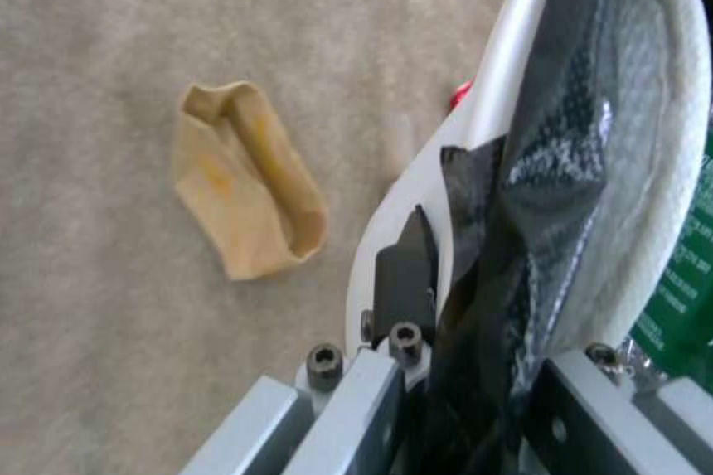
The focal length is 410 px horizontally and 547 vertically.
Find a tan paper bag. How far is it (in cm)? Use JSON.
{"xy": [244, 179], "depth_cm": 43.7}
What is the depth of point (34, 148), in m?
0.383
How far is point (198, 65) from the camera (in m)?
0.483
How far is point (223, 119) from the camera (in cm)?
46.2
